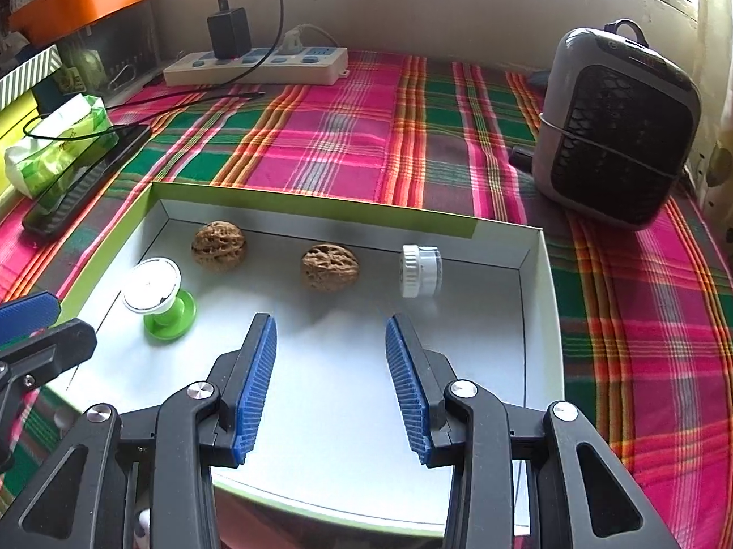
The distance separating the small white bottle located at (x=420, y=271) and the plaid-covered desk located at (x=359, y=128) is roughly 18.1 cm.
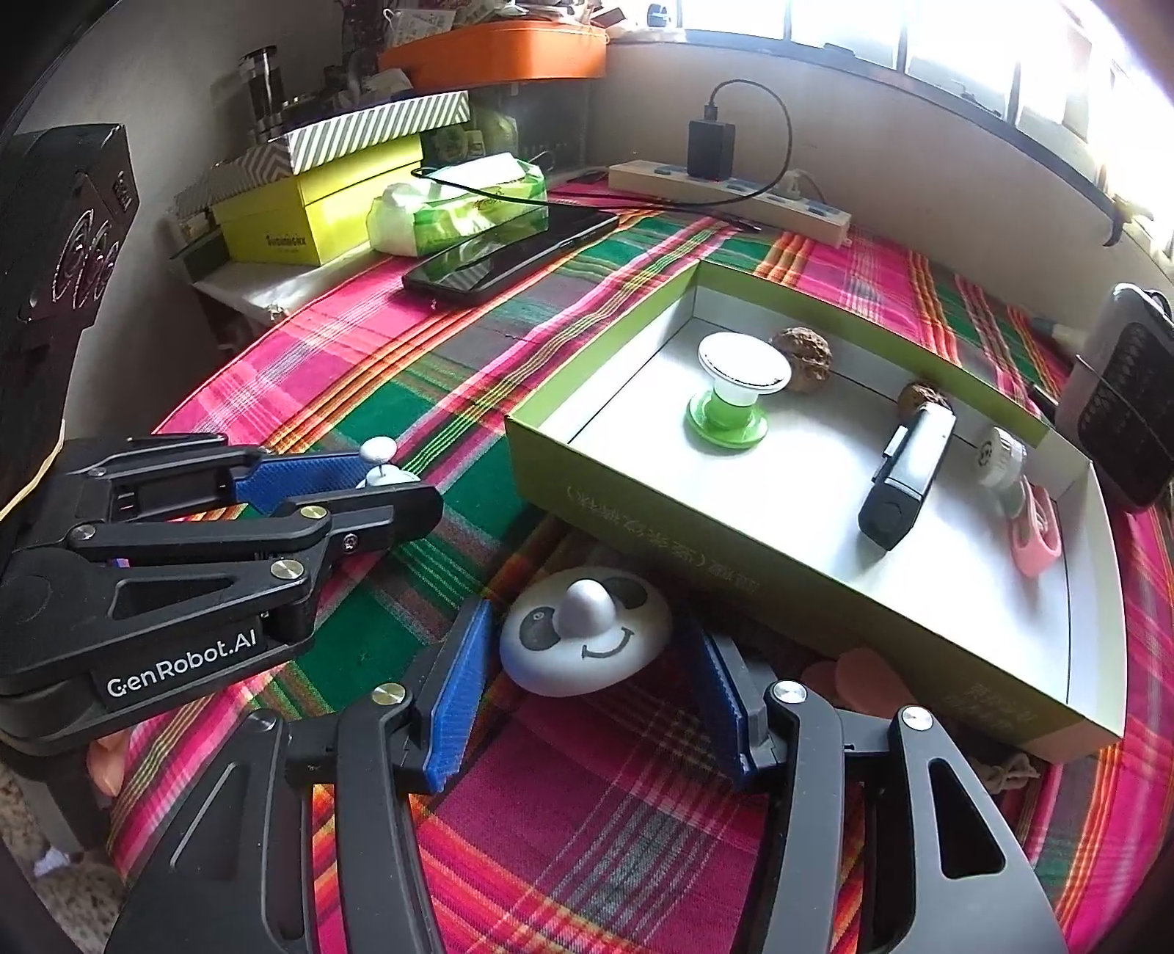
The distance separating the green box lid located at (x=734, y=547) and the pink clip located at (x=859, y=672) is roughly 4.6 cm.
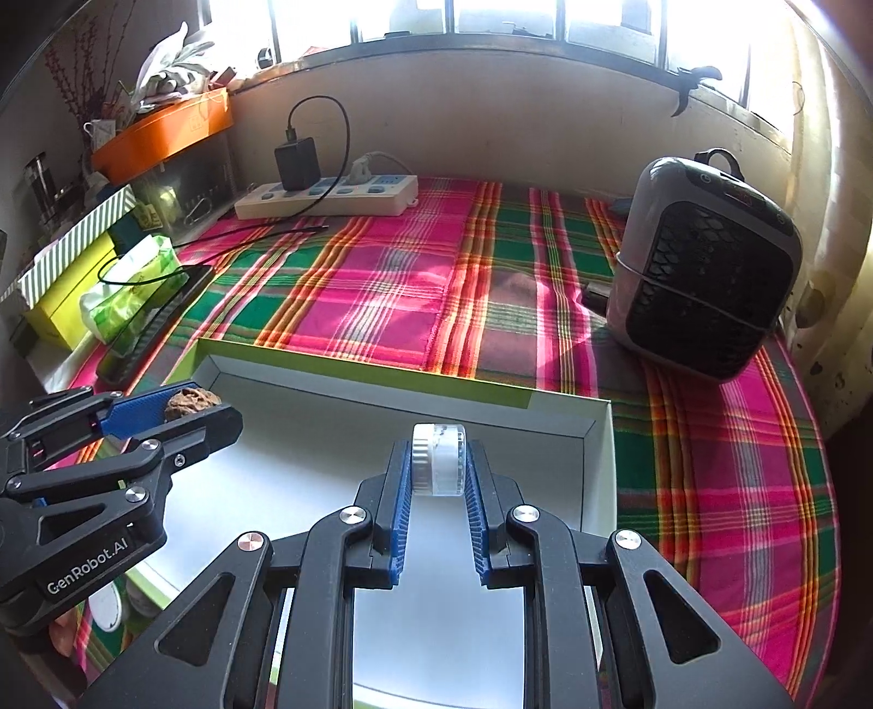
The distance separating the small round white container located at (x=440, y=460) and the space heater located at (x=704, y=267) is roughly 16.9 cm.
